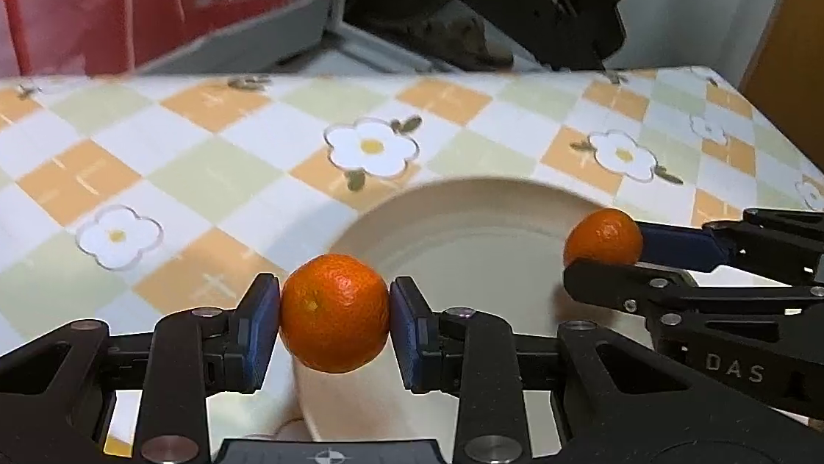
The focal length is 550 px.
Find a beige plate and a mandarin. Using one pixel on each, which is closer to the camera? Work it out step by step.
Beige plate: at (478, 243), depth ≈ 26.7 cm
Mandarin: at (335, 299), depth ≈ 14.2 cm
Compare the depths: 14.2 < 26.7
Closer to the camera: mandarin
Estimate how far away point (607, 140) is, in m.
0.364
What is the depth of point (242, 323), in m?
0.113
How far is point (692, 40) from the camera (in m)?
1.154
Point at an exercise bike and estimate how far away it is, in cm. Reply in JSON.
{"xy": [556, 4], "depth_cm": 104.3}
